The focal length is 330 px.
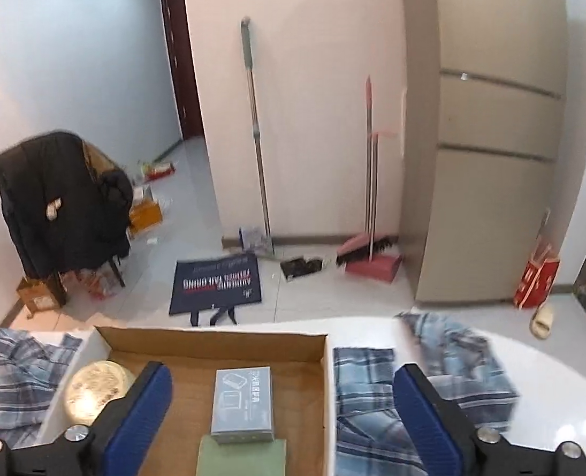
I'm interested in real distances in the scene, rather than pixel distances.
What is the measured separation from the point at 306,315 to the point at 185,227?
1111 millimetres

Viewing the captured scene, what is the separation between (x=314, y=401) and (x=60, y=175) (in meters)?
1.36

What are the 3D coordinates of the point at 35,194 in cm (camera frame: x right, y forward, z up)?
(-109.0, 108.1, 22.7)

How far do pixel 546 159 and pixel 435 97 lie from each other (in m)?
0.50

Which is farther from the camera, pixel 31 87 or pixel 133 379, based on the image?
pixel 31 87

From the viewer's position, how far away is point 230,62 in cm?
132.1

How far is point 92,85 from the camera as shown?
2.22m

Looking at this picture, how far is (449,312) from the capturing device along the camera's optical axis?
1.31m

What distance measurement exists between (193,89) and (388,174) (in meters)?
3.26

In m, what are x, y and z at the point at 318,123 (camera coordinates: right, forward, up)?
(0.117, 1.443, 0.526)

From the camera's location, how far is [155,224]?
2.17 meters

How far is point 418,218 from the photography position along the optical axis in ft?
4.18

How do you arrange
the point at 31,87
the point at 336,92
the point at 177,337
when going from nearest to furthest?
the point at 177,337
the point at 336,92
the point at 31,87

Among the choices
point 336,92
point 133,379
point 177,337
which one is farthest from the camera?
point 336,92

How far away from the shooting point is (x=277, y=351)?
277 mm

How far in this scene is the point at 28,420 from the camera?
0.22m

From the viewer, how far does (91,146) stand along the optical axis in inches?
46.74

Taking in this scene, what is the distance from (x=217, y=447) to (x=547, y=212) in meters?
1.70

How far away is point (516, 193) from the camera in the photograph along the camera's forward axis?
3.359 ft

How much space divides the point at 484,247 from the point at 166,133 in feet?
12.00

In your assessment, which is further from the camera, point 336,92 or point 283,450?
point 336,92

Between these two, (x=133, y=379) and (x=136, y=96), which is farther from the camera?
(x=136, y=96)

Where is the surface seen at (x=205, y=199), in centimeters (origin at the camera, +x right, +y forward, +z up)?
(-65.8, 242.0, 29.6)
